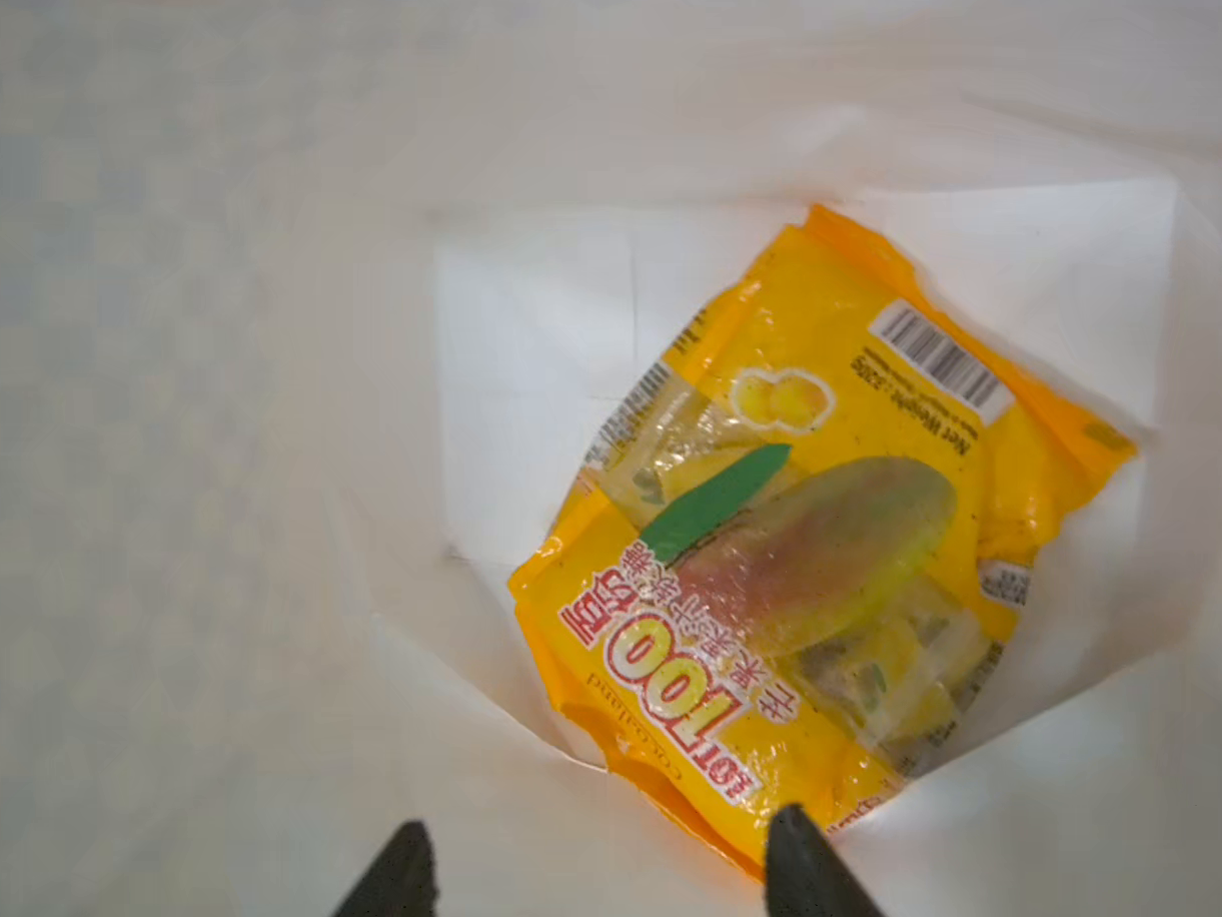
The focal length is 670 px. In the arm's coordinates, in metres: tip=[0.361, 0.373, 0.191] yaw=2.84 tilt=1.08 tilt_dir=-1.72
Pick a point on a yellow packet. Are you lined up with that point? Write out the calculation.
Yellow packet: at (772, 591)
Going straight down, the gripper lands at: (748, 894)
Gap right in the image ≈ 0.023 m
Gap up in the image ≈ 0.073 m
Image right, in the arm's axes = (cos(yaw), sin(yaw)) = (cos(2.84), sin(2.84)) = (-0.955, 0.297)
Image up, in the arm's axes = (-sin(yaw), cos(yaw)) = (-0.297, -0.955)
Move = gap right * image right + gap up * image up = 0.023 * (-0.955, 0.297) + 0.073 * (-0.297, -0.955) = (-0.044, -0.063) m
New position = tip + move = (0.361, 0.373) + (-0.044, -0.063) = (0.317, 0.310) m
Length of the move = sqrt((-0.044)^2 + (-0.063)^2) = 0.077 m
Lined up (within 0.02 m)? 0.077 >= 0.02, so no
